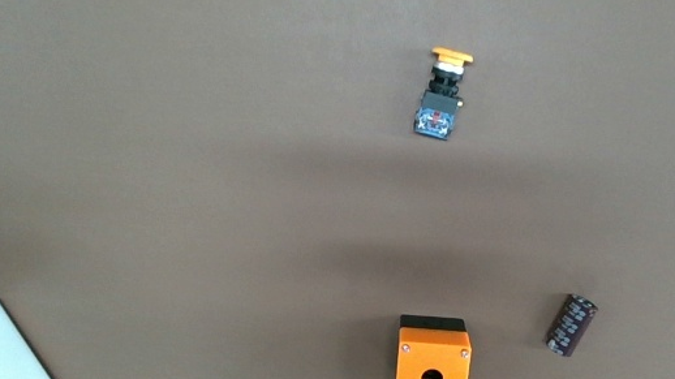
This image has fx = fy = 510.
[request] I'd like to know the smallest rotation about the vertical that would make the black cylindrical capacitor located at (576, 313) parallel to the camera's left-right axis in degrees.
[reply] about 67 degrees
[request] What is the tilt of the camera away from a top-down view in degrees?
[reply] about 14 degrees
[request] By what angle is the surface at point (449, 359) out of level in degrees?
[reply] about 1 degree
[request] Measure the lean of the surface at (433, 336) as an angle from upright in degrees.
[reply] about 1 degree
